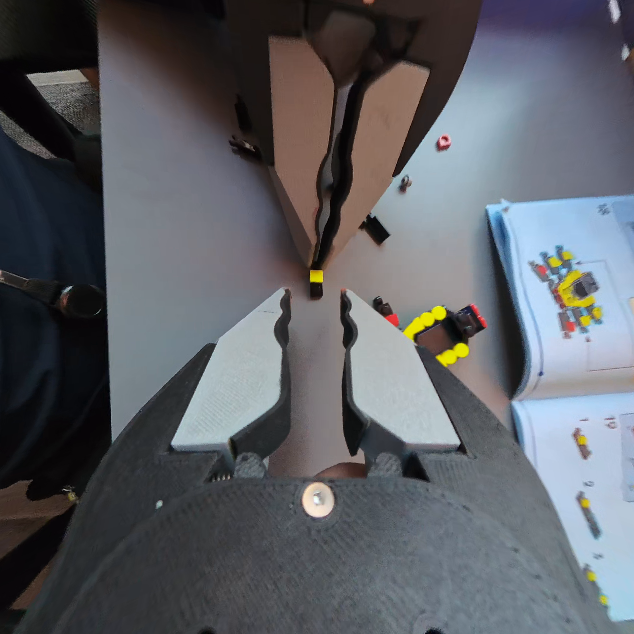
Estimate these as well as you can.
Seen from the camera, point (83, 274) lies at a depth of 22.6 centimetres.
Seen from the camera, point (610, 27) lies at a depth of 18.7 centimetres.
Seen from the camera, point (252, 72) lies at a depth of 9.7 centimetres.
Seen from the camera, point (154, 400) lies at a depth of 7.4 centimetres.
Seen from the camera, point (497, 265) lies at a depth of 17.5 centimetres.
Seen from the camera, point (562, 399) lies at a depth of 16.8 centimetres.
